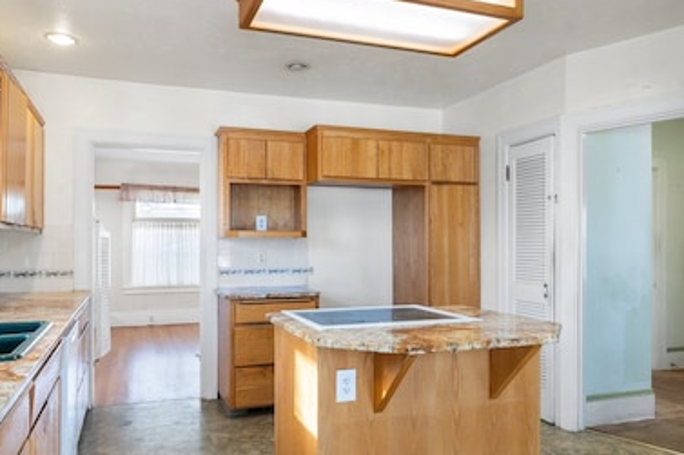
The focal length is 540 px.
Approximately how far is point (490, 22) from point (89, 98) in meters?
3.11

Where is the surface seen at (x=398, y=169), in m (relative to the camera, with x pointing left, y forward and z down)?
(-0.46, 4.45, -0.46)

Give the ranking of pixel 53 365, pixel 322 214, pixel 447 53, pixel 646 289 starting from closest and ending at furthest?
pixel 53 365, pixel 447 53, pixel 646 289, pixel 322 214

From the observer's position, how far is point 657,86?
3.34 metres

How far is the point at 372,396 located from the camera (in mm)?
2103

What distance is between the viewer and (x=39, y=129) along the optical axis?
3849 mm

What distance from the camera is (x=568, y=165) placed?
3733 millimetres

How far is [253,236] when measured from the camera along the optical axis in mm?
4343

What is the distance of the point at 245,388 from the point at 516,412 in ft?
7.42

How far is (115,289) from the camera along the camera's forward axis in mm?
8303

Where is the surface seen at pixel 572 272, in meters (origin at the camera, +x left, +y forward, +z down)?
(-1.57, 3.69, 0.32)

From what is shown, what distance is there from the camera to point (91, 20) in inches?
125

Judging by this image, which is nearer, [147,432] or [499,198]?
[147,432]

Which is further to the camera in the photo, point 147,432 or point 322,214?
point 322,214

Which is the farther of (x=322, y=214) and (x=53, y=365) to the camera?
(x=322, y=214)

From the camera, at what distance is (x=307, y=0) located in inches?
92.6

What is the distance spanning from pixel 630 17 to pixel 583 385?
2342 millimetres

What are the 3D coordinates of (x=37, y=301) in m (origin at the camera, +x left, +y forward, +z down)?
(1.91, 3.33, 0.47)

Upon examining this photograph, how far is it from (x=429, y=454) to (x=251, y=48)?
2711mm

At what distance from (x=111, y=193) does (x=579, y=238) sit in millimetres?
6952

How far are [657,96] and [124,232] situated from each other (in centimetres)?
734

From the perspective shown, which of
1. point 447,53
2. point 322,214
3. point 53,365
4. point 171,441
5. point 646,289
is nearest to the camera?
point 53,365

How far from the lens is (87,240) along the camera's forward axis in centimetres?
418
